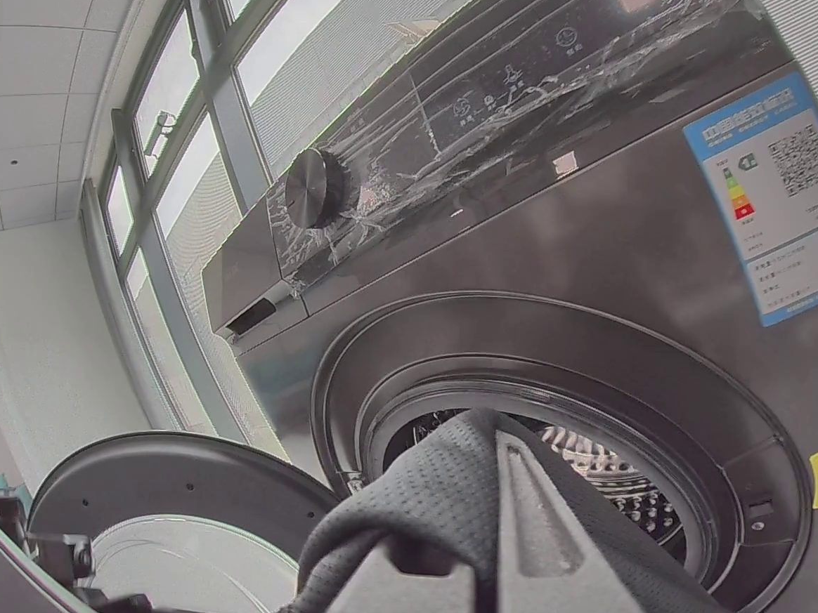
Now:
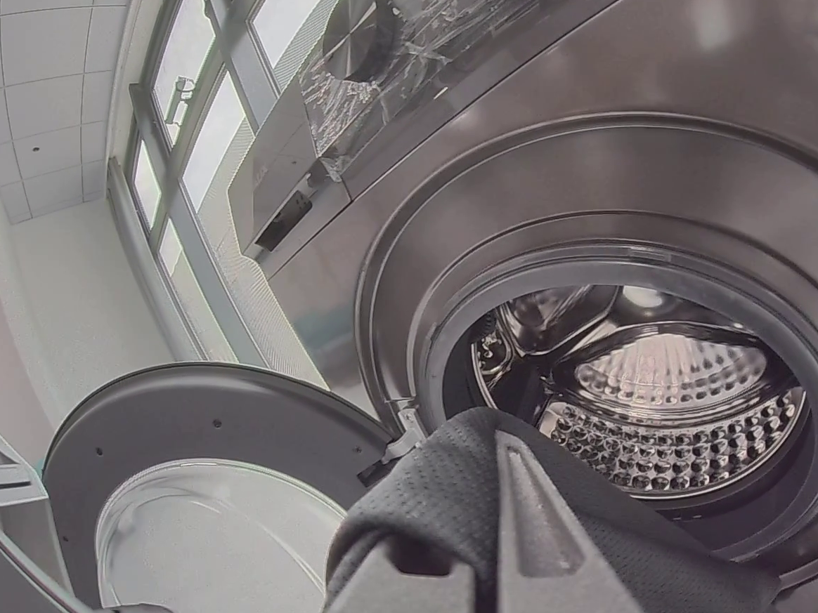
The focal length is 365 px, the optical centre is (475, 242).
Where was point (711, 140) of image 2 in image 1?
[582, 319]
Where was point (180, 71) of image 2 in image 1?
[163, 105]
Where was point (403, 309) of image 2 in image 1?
[351, 402]
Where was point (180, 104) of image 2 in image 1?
[160, 137]
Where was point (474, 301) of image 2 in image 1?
[406, 407]
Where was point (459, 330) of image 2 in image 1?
[396, 427]
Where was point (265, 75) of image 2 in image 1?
[243, 119]
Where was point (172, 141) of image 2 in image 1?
[149, 172]
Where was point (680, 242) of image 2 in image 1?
[560, 387]
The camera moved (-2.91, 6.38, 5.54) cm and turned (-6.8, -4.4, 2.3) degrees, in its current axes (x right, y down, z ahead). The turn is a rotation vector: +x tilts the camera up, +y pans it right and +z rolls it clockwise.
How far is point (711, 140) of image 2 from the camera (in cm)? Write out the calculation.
Match in image 1: (582, 319)
Lens distortion: too large to triangulate
Depth by eye ≈ 14.5 cm
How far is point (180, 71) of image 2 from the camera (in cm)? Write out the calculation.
Match in image 1: (163, 105)
Lens distortion: too large to triangulate
Depth by eye ≈ 171.7 cm
